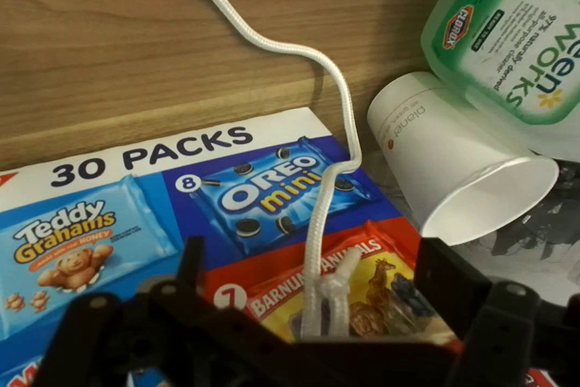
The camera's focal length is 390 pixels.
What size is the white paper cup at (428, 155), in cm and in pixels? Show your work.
Physical size ~ 12.3 cm
Opposite edges: (368, 113), (516, 217)
Size in pixels = sqrt((516 - 368)**2 + (217 - 113)**2) = 181 px
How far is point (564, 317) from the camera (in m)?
0.110
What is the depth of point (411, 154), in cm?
25.3
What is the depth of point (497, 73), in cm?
21.7
